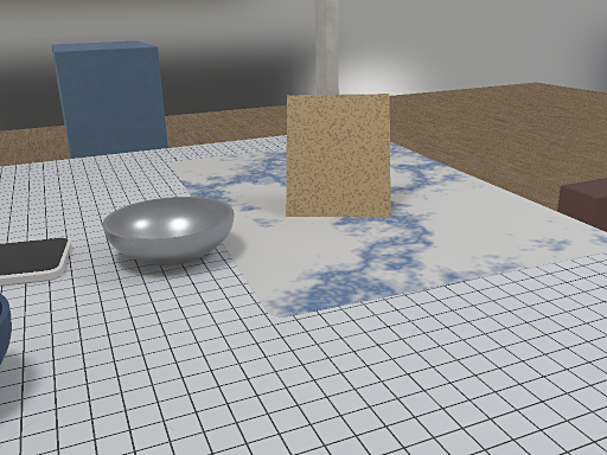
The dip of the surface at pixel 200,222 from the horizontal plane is 47°.
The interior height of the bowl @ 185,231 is 3 cm.
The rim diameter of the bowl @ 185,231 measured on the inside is 9 cm.
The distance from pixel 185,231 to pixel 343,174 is 15 cm.
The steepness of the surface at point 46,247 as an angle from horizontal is 0°.
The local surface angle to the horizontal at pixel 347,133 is 63°.
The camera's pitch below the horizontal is 21°.
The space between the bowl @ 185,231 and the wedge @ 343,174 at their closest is 7 cm.
